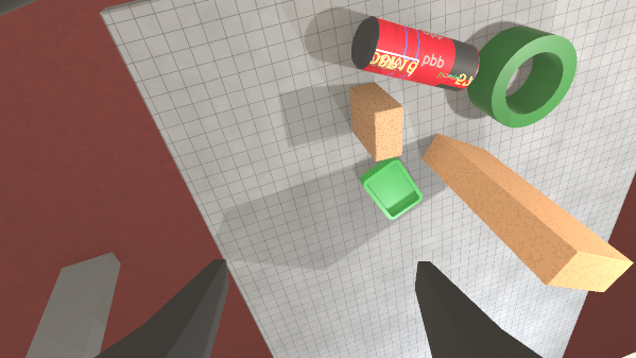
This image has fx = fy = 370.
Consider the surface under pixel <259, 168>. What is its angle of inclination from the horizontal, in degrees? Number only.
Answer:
0
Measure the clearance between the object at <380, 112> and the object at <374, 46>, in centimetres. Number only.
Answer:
1.6
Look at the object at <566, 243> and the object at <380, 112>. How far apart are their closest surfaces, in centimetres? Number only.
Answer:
9.3
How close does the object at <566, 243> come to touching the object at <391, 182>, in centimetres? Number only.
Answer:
2.8
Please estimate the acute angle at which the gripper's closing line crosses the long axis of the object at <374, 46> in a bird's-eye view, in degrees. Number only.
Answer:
17
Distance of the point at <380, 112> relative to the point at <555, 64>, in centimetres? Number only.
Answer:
24.4
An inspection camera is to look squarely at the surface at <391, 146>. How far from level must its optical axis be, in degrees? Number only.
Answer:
90
